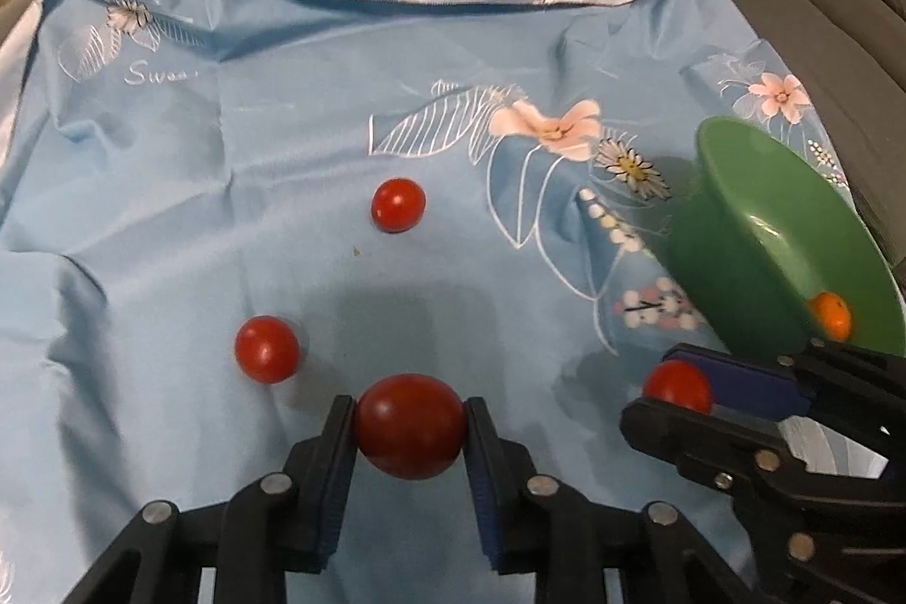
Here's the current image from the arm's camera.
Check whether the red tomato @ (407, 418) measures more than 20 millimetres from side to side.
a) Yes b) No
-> a
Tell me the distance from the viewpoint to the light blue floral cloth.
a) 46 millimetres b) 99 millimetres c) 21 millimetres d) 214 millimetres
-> d
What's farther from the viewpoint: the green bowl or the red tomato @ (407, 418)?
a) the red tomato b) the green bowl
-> b
